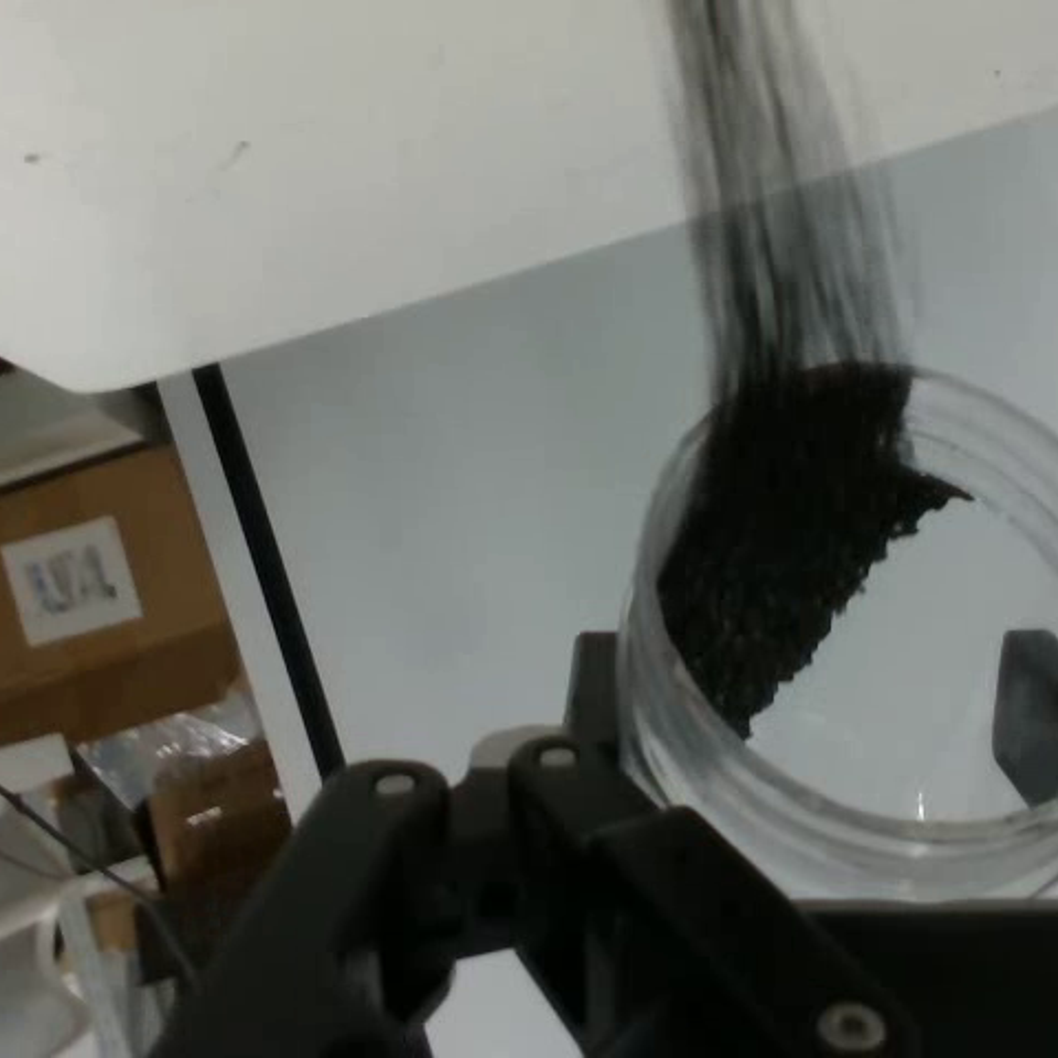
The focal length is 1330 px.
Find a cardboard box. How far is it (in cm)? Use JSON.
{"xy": [67, 585], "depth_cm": 118.0}
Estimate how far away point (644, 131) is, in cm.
58.2
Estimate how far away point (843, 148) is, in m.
0.71
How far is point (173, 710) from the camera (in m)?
1.15
